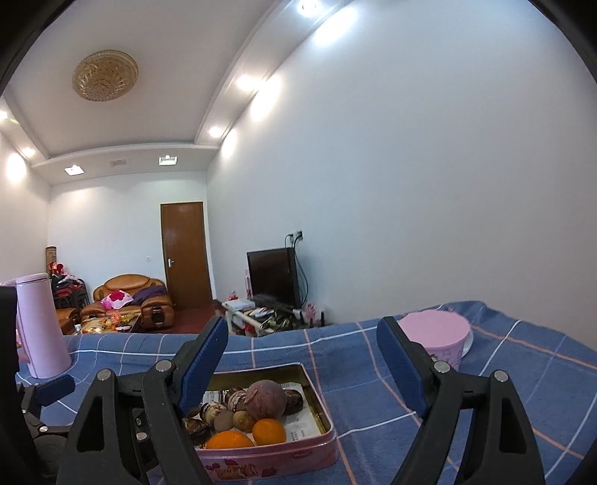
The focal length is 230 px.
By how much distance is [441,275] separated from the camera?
885mm

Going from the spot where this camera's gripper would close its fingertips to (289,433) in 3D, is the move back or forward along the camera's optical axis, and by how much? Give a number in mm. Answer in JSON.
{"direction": "forward", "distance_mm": 70}

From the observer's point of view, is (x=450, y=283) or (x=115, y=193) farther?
(x=115, y=193)

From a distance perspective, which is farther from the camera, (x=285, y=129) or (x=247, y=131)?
(x=247, y=131)

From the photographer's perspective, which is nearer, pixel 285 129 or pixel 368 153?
pixel 368 153

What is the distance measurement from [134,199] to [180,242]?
133.3 centimetres

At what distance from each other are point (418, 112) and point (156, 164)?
4.339m

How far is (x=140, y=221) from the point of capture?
11.640 feet

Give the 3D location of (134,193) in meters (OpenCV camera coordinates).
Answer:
(-3.250, -1.245, 3.464)

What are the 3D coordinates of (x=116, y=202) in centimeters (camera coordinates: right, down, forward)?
(-353.5, -105.4, 323.9)

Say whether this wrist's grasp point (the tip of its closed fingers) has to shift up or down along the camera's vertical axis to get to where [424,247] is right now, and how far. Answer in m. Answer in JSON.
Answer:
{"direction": "up", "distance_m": 0.082}

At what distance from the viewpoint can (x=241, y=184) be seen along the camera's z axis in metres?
2.687

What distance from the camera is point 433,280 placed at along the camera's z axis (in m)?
0.924

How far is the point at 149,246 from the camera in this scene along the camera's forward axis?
363.2 centimetres

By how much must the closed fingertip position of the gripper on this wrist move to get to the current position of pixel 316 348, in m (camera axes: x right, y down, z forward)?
(0.023, 0.105, 0.208)

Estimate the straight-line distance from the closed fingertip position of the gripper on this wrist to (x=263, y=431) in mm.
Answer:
148

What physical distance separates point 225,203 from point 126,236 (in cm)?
215.9

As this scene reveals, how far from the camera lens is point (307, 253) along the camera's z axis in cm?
170.0

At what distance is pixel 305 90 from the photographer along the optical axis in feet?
4.979

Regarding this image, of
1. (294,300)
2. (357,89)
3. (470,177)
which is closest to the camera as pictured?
(470,177)

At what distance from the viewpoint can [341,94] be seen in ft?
4.002

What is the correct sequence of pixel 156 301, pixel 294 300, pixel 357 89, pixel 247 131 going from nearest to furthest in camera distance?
pixel 357 89
pixel 294 300
pixel 247 131
pixel 156 301

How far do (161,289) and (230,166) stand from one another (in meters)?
2.207

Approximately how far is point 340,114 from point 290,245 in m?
1.064

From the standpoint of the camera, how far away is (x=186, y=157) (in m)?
3.536

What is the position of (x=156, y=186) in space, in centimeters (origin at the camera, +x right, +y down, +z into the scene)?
(-288.5, -139.9, 374.5)

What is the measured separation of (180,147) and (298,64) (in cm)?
254.5
